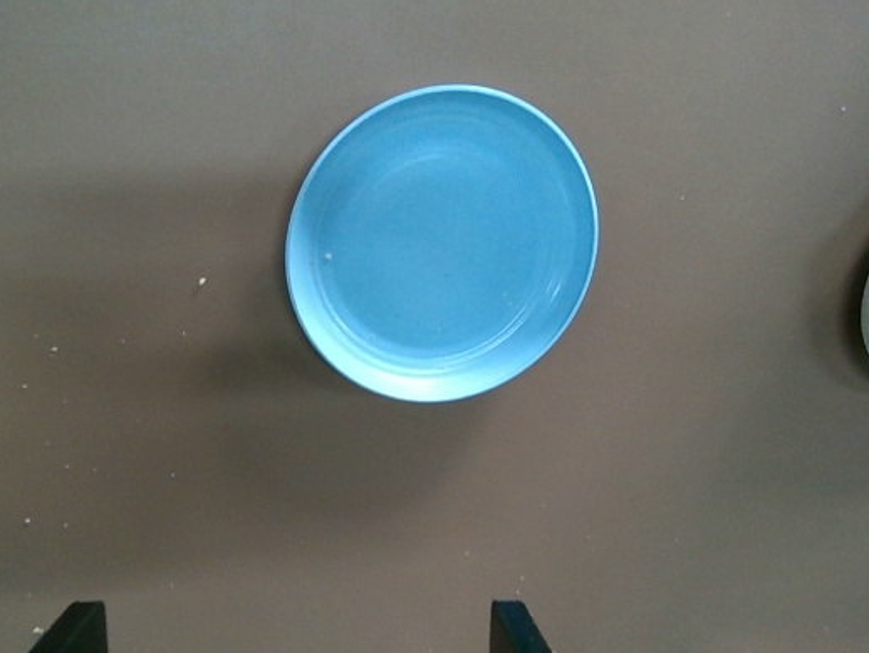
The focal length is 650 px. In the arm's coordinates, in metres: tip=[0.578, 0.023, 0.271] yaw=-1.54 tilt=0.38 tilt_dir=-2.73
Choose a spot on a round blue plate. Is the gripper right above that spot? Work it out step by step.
Round blue plate: pixel (443, 244)
Spot straight below the gripper: (259, 282)
Error right in the picture ≈ 0.119 m
Error up in the picture ≈ 0.019 m
Picture right, in the arm's axes = (cos(yaw), sin(yaw)) = (cos(-1.54), sin(-1.54)) = (0.031, -1.000)
Picture up, in the arm's axes = (-sin(yaw), cos(yaw)) = (1.000, 0.031)
Move = error right × picture right + error up × picture up = 0.119 × (0.031, -1.000) + 0.019 × (1.000, 0.031) = (0.023, -0.118) m
Goal = tip + move = (0.578, 0.023) + (0.023, -0.118) = (0.601, -0.095) m
Length of the move = √(0.023² + (-0.118)²) = 0.120 m
Lined up (within 0.02 m)? 0.120 ≥ 0.02, so no
